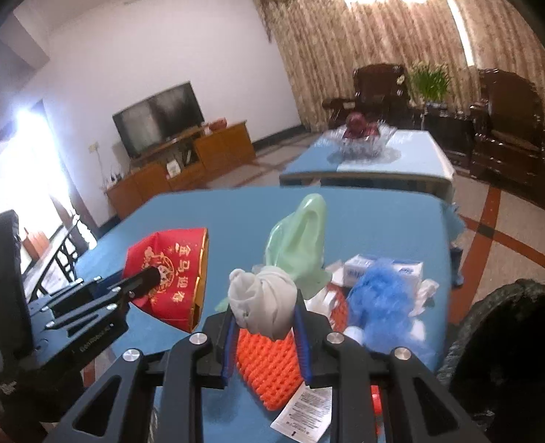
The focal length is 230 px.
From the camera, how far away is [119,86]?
2.08 m

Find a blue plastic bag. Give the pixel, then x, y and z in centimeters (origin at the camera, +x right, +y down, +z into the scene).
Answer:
(383, 307), at (10.3, 7.7, 17.9)

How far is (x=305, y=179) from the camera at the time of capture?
2.438ft

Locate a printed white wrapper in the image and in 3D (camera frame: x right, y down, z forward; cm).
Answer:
[302,417], at (2.8, 16.8, 13.9)

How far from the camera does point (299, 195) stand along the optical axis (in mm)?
594

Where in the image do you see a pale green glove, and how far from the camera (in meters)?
(302, 238), 0.142 meters

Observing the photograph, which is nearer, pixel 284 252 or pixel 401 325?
pixel 284 252

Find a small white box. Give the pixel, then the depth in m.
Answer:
(357, 268), 0.271 m

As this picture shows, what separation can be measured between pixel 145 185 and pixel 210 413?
9.079 feet

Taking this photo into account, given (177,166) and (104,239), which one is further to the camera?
(177,166)

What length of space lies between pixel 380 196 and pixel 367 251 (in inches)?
7.60

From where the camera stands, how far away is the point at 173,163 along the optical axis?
2.64m

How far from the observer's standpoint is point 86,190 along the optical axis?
7.322 feet

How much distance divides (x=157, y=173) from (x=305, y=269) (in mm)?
2802

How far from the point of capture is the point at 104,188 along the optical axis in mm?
2404

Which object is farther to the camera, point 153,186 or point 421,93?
point 153,186

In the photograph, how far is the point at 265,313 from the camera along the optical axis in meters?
0.10

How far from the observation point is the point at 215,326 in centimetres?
8.7

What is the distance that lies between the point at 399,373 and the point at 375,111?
2534mm

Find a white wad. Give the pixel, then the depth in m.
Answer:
[262,304], 0.099 m

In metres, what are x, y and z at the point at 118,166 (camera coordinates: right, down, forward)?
(-2.031, -0.783, 2.444)

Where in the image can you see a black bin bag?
(504, 337)

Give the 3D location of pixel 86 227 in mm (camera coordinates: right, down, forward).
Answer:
(-2523, 16, 2298)
